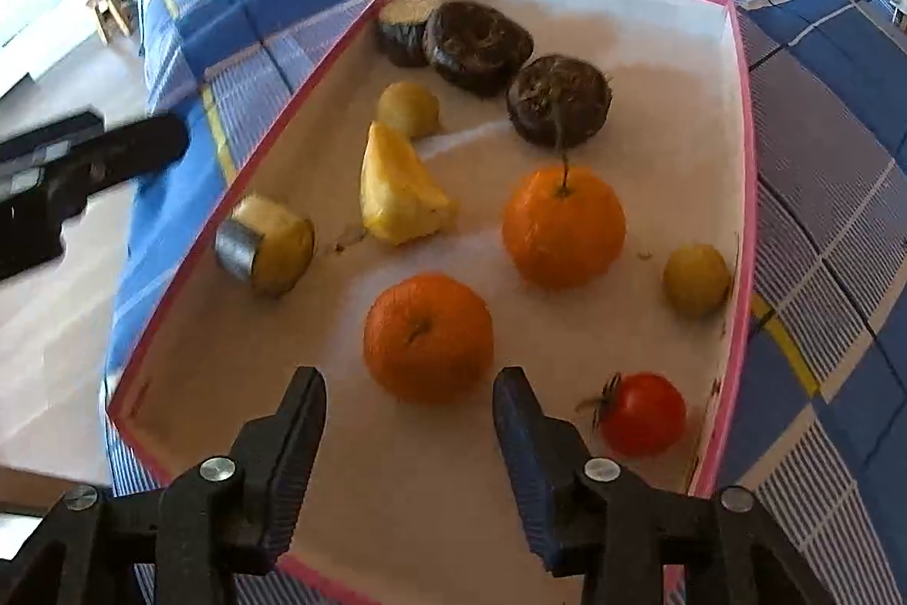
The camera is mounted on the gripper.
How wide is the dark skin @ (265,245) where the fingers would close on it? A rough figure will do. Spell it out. four centimetres
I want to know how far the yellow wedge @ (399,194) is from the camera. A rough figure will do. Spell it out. fifteen centimetres
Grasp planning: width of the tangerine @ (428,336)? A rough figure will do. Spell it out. four centimetres
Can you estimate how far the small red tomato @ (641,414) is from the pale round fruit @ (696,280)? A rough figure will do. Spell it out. five centimetres
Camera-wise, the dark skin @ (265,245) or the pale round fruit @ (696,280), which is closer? the pale round fruit
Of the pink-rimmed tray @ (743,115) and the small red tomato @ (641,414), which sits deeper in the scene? the pink-rimmed tray
